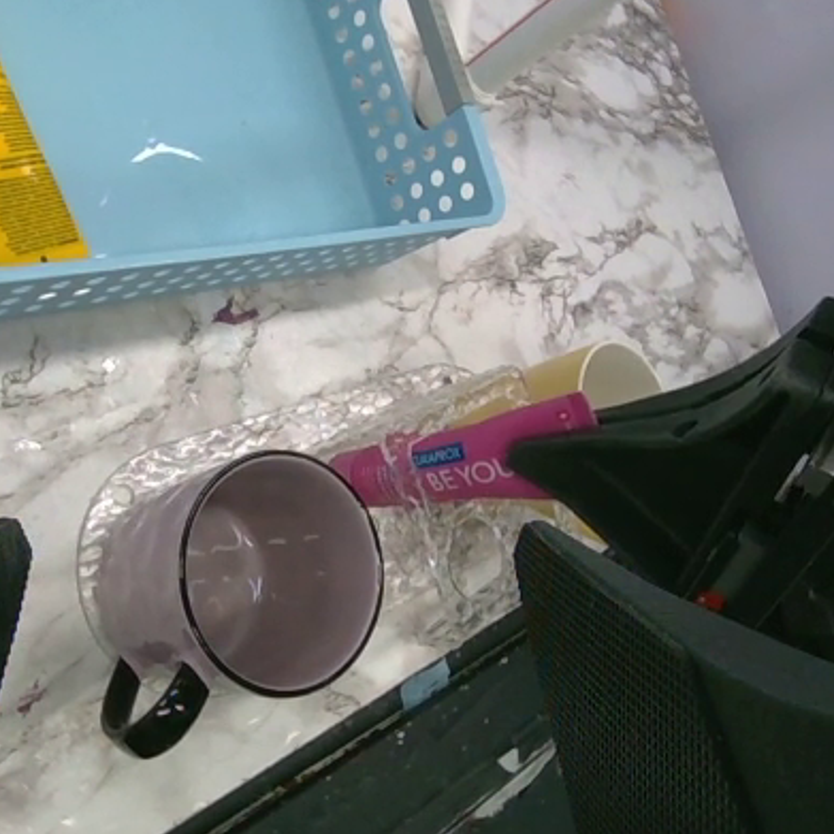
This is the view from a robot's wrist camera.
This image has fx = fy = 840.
Wedging a spacer between the pink tube located at (459, 466) and the yellow toothpaste located at (28, 227), should it be placed just left or right of the pink tube located at (459, 466) in the image? -> left
In a mirrored copy of the camera image, which side of the yellow toothpaste located at (28, 227) would the pink tube located at (459, 466) appear on: right or left? -> left
When handing tools across in bottom-to-top image order, which of the yellow toothpaste located at (28, 227) or the pink tube located at (459, 466) passes over last? -> the yellow toothpaste
